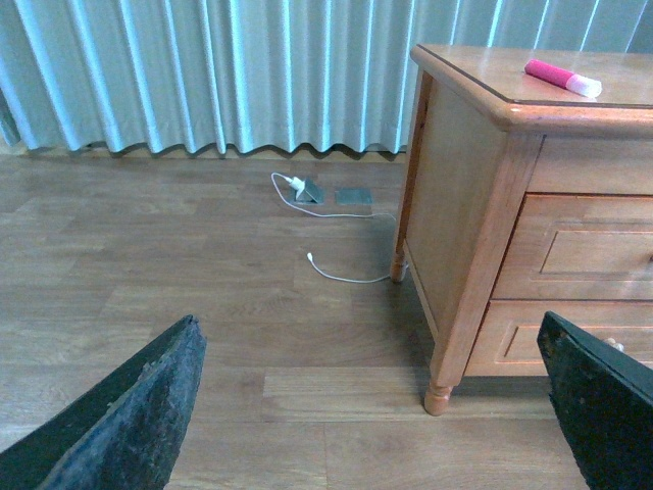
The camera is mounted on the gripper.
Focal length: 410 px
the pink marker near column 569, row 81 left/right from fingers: Right by 24 cm
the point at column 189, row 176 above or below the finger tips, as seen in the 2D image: Above
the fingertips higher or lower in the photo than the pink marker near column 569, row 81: Lower
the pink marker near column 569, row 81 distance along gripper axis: 37 cm
